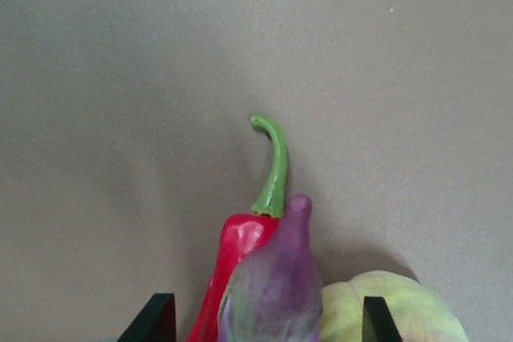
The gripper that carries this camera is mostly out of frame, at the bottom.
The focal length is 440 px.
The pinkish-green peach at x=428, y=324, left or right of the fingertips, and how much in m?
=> Right: 0.059 metres
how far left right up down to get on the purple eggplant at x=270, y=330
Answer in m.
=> Right: 0.003 metres; up: 0.014 metres
